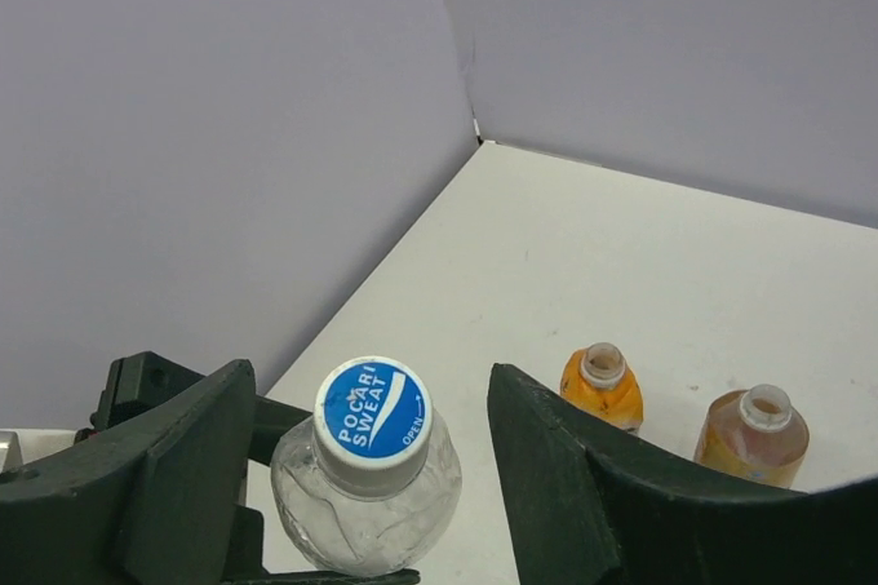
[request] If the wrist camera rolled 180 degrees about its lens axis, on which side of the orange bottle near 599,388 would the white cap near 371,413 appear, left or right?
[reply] Right
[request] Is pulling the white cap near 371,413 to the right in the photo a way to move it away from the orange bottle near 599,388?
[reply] No
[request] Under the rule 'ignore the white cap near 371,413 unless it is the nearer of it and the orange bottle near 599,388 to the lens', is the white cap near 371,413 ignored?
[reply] No
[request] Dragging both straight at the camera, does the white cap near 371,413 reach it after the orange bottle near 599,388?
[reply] No
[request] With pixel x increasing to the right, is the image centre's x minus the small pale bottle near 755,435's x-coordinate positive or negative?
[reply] Negative
